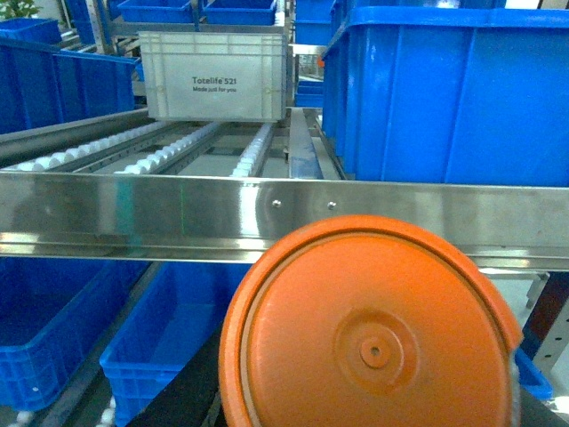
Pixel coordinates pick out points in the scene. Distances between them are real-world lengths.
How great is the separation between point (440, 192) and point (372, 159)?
7.7 cm

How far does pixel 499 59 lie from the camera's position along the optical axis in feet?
1.066

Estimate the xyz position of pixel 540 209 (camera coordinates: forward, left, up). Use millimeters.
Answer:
(368, -259, 12)

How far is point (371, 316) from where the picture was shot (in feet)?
0.226

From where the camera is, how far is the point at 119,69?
111.3cm

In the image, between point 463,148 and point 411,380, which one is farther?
point 463,148

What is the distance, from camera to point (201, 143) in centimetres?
78.5

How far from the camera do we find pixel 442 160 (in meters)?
0.366

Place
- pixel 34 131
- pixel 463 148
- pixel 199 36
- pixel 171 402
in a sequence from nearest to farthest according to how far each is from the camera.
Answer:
pixel 171 402
pixel 463 148
pixel 34 131
pixel 199 36

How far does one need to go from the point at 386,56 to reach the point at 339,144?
164 millimetres

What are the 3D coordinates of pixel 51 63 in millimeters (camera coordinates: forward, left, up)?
(744, 502, 331)

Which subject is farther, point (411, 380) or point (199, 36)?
point (199, 36)

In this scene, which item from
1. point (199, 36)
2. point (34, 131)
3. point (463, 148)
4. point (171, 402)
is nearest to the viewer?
point (171, 402)

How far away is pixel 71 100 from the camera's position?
34.48 inches

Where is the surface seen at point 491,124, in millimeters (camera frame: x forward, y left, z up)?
(349, -197, 96)

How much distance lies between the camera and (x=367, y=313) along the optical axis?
69 mm

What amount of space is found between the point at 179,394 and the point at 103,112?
1.154 m

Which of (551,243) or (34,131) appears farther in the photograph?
(34,131)

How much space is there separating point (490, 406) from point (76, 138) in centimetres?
84.4

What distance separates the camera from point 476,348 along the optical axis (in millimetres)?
67

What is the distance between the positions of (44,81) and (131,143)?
0.203 metres

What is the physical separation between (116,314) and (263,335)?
110.2 cm

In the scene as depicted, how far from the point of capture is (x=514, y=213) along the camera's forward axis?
37.0 centimetres
